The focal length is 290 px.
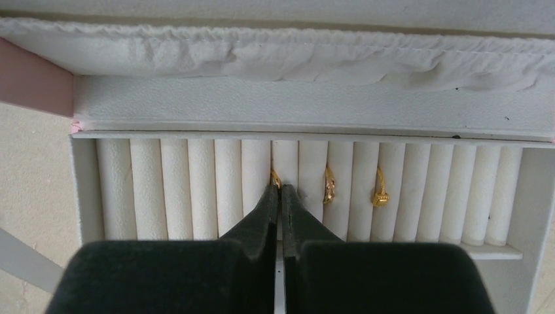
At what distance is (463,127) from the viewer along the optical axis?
0.429 ft

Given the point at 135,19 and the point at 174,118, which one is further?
the point at 174,118

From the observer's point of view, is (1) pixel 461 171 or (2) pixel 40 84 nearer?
(2) pixel 40 84

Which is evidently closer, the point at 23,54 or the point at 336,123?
the point at 23,54

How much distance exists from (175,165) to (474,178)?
155 millimetres

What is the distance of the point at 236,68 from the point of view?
0.096m

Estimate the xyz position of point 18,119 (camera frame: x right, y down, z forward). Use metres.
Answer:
(-0.176, -0.028, 0.187)

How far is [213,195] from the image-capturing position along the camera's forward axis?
141mm

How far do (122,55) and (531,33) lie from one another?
114mm

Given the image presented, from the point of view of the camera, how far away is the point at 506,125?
0.132 metres

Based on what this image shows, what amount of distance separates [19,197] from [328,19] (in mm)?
242

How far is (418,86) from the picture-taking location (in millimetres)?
118

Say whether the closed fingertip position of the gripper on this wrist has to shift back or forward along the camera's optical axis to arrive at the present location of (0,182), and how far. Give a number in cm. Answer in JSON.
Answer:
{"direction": "forward", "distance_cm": 4.5}

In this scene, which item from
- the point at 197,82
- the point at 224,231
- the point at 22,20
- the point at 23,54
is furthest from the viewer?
the point at 224,231

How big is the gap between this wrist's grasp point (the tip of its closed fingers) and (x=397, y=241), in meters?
0.073

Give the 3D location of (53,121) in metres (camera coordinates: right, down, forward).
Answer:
(-0.154, -0.027, 0.190)

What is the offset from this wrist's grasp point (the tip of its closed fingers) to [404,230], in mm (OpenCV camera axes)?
(67, 22, 4)

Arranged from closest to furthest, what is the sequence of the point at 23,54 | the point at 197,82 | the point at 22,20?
the point at 22,20 → the point at 23,54 → the point at 197,82

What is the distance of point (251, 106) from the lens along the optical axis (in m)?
0.121

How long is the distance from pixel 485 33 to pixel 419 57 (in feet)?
0.056

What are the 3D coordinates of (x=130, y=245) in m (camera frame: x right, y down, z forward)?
(-0.019, 0.010, 0.034)

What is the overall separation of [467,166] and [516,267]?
64mm

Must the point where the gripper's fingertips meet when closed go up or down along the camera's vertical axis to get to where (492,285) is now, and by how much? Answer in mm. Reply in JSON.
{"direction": "down", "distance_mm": 59}

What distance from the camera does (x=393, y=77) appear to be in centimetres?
11.3

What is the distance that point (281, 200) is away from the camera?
0.410 feet

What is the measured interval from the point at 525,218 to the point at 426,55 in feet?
0.417

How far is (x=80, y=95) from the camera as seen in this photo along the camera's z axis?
0.113m
